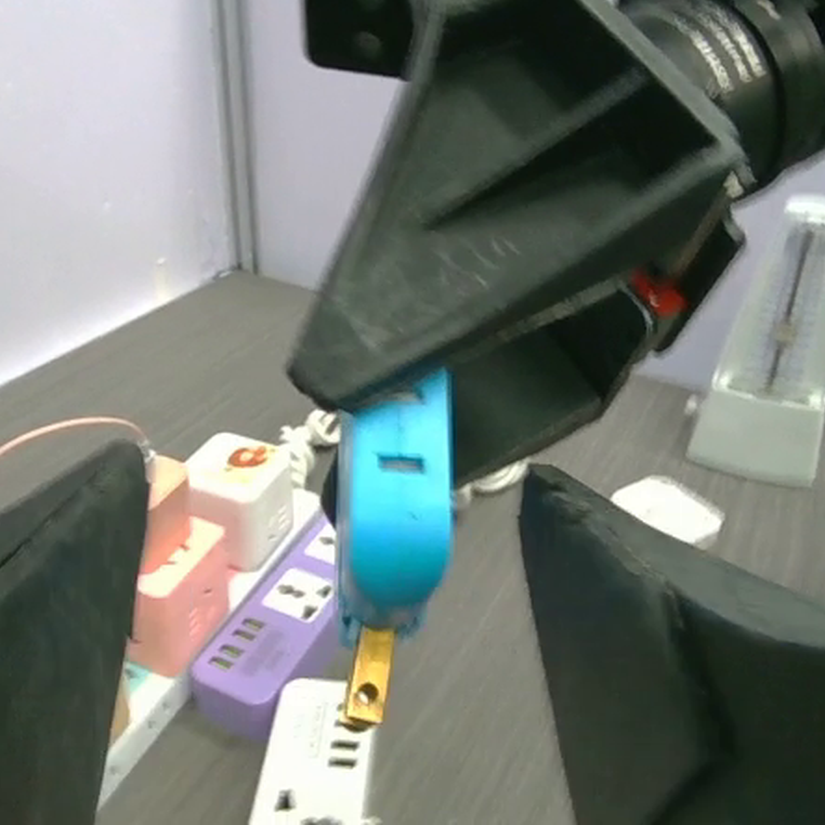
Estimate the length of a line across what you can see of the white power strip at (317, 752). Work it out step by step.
Physical size ≈ 5.0 cm
Opposite edges: (266, 751), (372, 754)
Size in pixels = sqrt((372 - 266)^2 + (754 - 751)^2) = 106 px
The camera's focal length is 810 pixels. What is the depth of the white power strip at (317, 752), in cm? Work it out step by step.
Distance = focal length * physical size / size in pixels = 810 * 5.0 / 106 = 38.2 cm
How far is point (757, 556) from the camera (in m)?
0.540
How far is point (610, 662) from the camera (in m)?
0.101
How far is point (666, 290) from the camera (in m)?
0.179
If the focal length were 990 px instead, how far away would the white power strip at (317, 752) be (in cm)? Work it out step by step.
Distance = focal length * physical size / size in pixels = 990 * 5.0 / 106 = 46.7 cm
